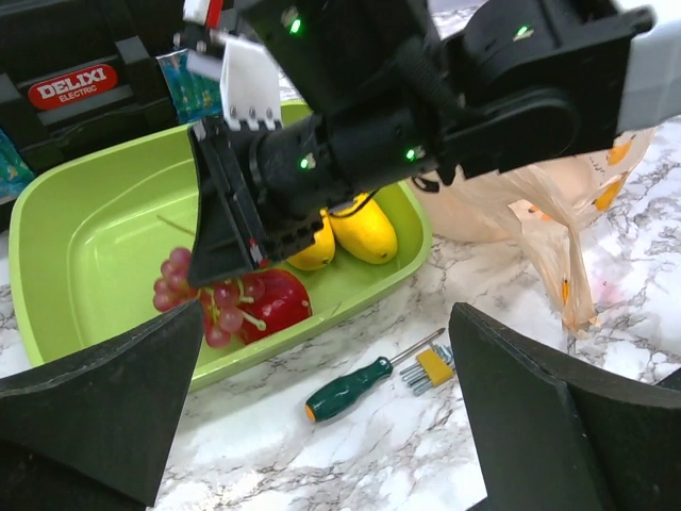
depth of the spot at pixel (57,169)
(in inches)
16.3 in
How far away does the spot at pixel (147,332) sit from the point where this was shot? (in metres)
0.110 m
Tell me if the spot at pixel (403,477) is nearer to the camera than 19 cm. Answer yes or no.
no
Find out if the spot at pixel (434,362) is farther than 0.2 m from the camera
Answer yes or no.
yes
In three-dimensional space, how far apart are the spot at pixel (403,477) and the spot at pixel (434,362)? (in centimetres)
10.5 cm
